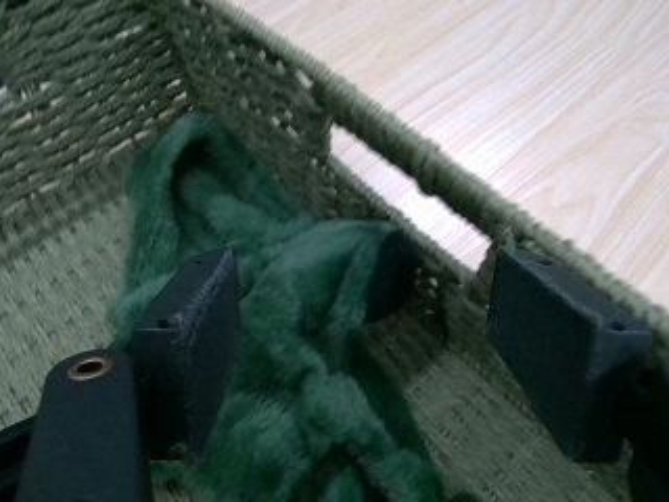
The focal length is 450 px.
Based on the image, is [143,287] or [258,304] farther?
[143,287]

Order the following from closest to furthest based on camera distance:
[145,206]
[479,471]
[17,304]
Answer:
[479,471]
[145,206]
[17,304]

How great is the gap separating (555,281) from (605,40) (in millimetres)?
358

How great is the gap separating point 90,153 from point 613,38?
1.277 feet

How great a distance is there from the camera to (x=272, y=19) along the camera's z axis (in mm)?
373

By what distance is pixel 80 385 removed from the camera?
6.2 cm

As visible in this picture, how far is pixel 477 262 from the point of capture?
25.6cm

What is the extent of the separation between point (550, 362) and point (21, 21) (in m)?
0.27

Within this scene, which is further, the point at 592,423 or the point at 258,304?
the point at 258,304

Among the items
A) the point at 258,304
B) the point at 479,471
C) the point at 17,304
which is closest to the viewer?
the point at 258,304

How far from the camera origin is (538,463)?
0.654 feet

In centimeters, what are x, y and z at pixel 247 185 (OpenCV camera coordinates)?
(-4.9, -3.7, 25.6)

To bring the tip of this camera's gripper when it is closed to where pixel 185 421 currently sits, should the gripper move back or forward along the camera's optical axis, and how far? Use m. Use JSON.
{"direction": "back", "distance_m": 0.042}

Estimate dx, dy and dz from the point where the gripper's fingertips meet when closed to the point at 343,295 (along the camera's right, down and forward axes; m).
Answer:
(-0.005, 0.010, 0.054)

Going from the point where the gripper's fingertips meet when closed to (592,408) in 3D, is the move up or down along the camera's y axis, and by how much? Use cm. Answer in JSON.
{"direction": "down", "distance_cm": 1.9}

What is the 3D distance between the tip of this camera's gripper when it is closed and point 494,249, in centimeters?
5.2

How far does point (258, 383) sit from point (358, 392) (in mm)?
39

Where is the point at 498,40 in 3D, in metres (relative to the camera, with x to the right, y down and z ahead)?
(0.127, -0.163, 0.352)

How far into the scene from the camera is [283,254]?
0.18 meters

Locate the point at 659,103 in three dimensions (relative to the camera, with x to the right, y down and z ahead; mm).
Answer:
(225, -102, 315)

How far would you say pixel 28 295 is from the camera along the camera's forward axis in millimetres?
245

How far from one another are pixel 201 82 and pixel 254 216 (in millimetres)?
92

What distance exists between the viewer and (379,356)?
0.22 m

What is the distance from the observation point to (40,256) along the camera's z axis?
0.26 metres

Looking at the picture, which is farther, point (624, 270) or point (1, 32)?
point (624, 270)

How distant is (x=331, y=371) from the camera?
17.6 cm

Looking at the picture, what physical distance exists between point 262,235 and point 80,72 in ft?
0.49
